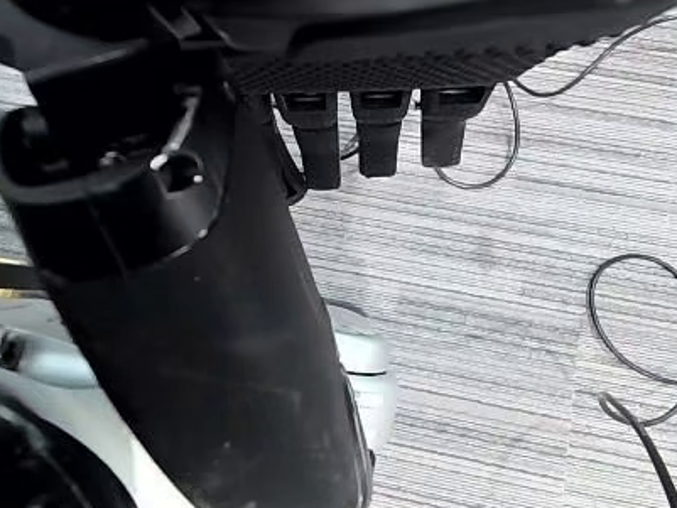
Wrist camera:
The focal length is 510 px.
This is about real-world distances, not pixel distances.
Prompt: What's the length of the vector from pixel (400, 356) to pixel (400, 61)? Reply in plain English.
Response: About 55.7 centimetres, straight-line.

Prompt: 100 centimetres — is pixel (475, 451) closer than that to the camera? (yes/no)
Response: Yes

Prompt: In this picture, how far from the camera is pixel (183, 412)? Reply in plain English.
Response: Somewhere near 7.7 centimetres.

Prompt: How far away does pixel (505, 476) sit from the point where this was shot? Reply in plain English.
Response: Depth: 59.3 centimetres.

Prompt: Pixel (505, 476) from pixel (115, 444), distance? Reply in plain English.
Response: It comes to 53.0 centimetres.

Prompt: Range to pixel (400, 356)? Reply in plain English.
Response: Approximately 59.9 centimetres.

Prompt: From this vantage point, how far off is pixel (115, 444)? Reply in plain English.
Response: Roughly 16.4 centimetres from the viewpoint.

